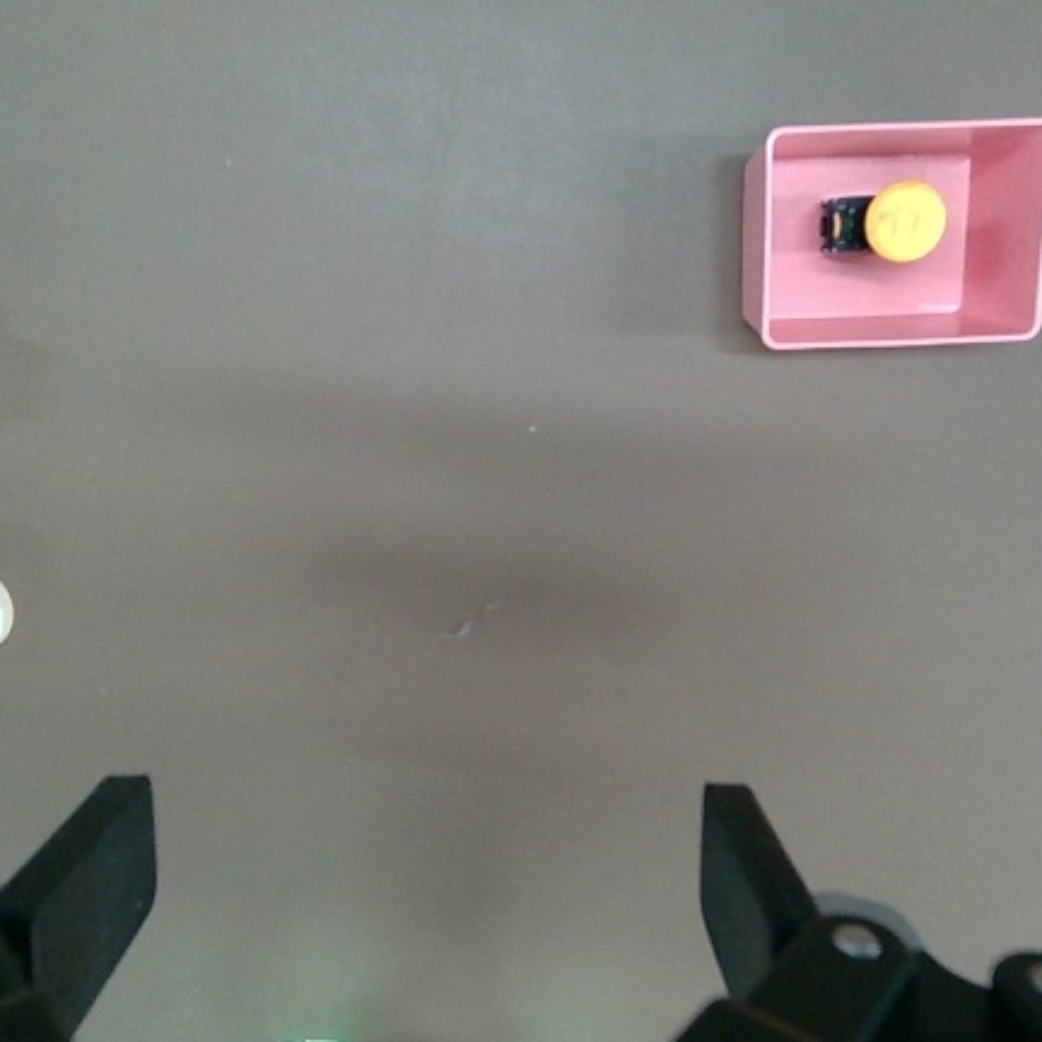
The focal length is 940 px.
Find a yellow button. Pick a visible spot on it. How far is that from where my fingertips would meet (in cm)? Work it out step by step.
Where the fingertips would meet: at (436, 806), depth ≈ 16.4 cm
Yellow button: at (908, 215), depth ≈ 45.0 cm
Forward = object depth - fingertip depth = 45.0 - 16.4 = 28.6 cm
Right of the fingertips ≈ 21.0 cm
Down from the fingertips ≈ -18.2 cm
Total distance = √(forward² + right² + down²) = √(28.6² + 21.0² + (-18.2)²) = 39.9 cm
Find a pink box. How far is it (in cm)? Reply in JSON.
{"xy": [978, 293], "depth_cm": 52.4}
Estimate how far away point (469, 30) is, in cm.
50.8
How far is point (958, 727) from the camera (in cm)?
60.3
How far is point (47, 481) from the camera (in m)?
0.566
